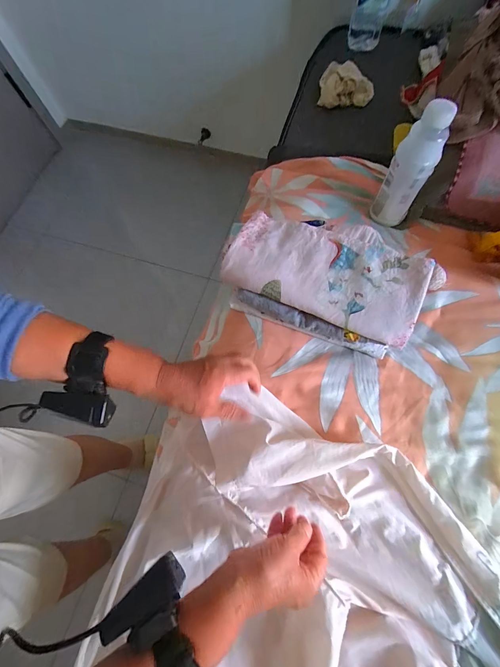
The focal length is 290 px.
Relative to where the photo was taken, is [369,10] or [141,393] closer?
[141,393]

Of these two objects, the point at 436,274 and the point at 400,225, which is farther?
the point at 400,225

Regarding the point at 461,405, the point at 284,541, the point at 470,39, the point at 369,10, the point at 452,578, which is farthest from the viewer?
the point at 369,10

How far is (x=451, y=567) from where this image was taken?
0.376 meters

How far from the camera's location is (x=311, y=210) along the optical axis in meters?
0.549

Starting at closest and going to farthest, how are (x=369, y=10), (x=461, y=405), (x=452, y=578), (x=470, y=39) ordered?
(x=452, y=578)
(x=461, y=405)
(x=470, y=39)
(x=369, y=10)

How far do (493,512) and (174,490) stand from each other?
447 mm

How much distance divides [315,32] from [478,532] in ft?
3.375

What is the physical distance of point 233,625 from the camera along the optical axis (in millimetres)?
254

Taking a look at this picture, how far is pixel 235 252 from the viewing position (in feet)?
1.474

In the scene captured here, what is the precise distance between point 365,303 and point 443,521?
0.998 feet

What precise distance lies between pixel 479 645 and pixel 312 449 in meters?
0.287

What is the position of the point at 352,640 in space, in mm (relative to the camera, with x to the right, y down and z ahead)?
(124, 372, 352)

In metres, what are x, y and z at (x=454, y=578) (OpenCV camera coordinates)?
(0.260, 0.311, 0.369)

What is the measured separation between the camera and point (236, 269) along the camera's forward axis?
444 millimetres

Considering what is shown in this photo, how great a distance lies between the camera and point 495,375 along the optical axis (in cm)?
45.0

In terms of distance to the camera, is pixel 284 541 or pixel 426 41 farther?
pixel 426 41

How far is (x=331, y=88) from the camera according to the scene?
25.65 inches

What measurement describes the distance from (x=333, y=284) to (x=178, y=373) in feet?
0.843

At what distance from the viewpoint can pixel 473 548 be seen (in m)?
0.369

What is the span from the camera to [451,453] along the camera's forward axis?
0.422 metres

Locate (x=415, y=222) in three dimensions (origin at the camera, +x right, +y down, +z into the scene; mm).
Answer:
(309, -207, 543)

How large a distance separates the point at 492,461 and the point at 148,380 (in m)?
0.487
